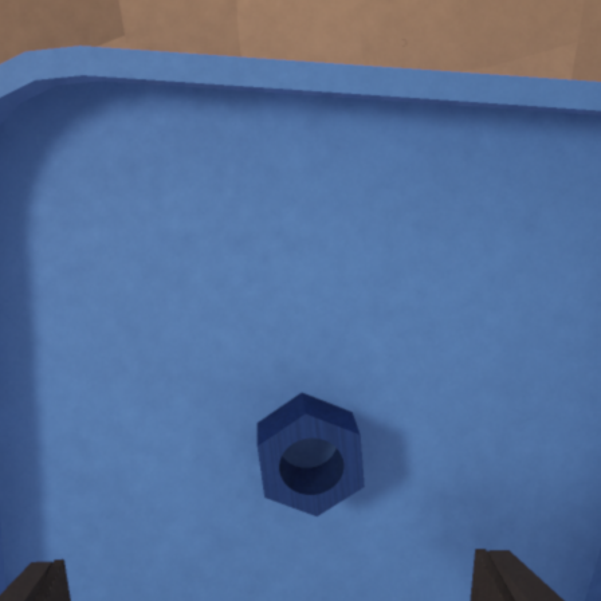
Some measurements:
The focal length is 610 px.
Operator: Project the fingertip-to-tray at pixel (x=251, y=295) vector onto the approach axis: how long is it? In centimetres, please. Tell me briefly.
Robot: 9 cm or so.
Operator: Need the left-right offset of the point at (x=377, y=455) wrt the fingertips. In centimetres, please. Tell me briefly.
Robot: Should be 4 cm to the right.
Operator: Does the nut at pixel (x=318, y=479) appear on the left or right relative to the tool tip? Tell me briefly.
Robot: Right, no doubt.
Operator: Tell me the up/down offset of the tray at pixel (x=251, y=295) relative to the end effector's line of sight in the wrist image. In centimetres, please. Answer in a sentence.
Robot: Shift 3 cm up to line up.
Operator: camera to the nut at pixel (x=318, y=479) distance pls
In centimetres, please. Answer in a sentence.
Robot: The depth is 20 cm.
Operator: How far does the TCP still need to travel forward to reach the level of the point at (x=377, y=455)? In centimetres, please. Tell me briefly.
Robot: About 9 cm, forward only.
